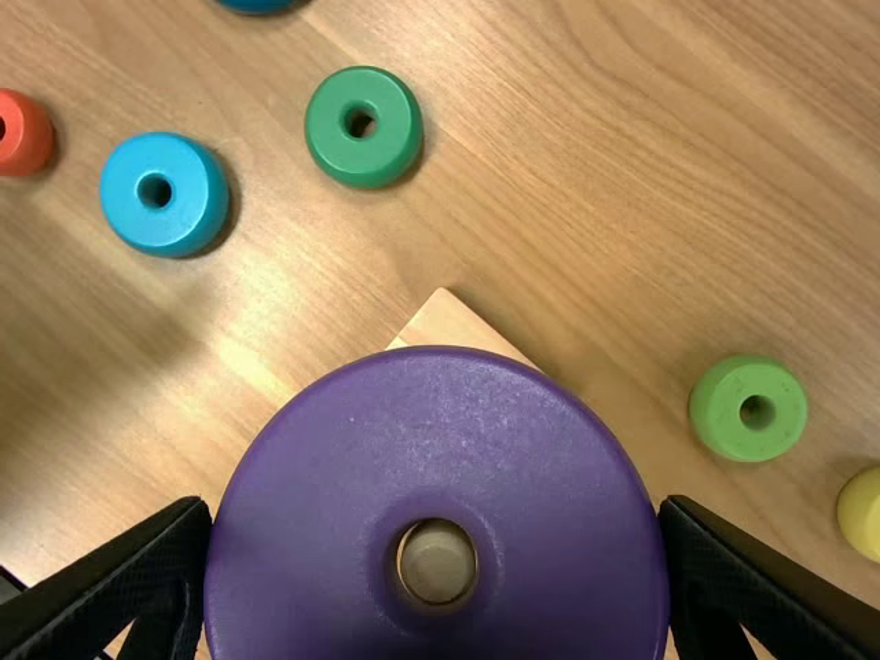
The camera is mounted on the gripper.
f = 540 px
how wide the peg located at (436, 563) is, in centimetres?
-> 1.3 cm
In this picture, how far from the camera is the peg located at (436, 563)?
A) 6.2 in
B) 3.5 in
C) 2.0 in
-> B
